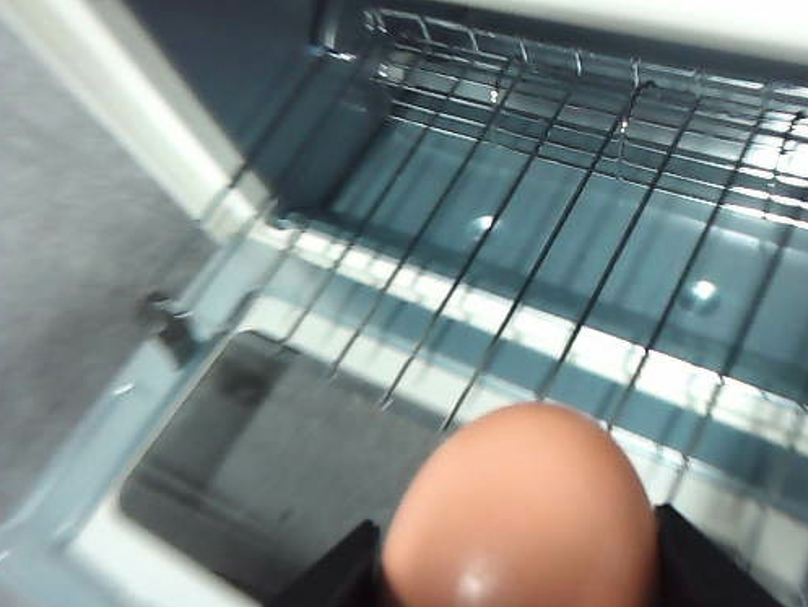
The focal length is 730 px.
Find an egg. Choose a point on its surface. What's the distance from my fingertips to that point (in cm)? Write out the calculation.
Where the fingertips would meet: at (517, 536), depth ≈ 12.3 cm
Egg: at (519, 565), depth ≈ 9.3 cm
Ahead = object depth − fingertip depth = 9.3 − 12.3 = -3.0 cm
Right of the fingertips ≈ 0.0 cm
Down from the fingertips ≈ -0.4 cm
Total distance = √(ahead² + right² + down²) = √((-3.0)² + 0.0² + (-0.4)²) = 3.0 cm
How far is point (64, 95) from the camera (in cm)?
48.4
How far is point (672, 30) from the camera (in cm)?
11.2
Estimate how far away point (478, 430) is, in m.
0.11
